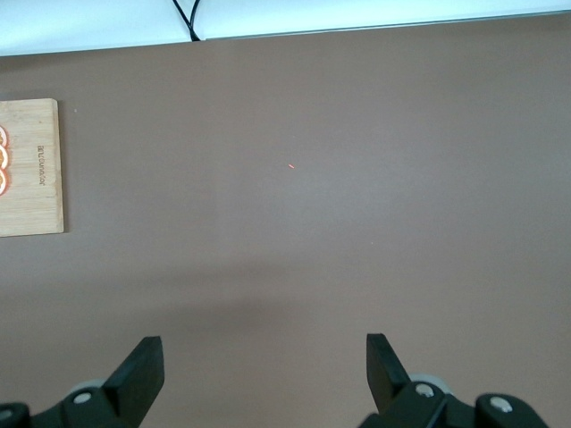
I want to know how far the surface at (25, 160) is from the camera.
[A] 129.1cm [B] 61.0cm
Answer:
[B]
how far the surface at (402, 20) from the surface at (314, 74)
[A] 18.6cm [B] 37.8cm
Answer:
[A]
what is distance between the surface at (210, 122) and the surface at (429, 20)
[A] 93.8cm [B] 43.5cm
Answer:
[B]
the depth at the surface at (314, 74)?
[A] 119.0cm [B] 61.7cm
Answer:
[B]
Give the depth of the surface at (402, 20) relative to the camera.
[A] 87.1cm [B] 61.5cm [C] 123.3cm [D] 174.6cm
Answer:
[B]
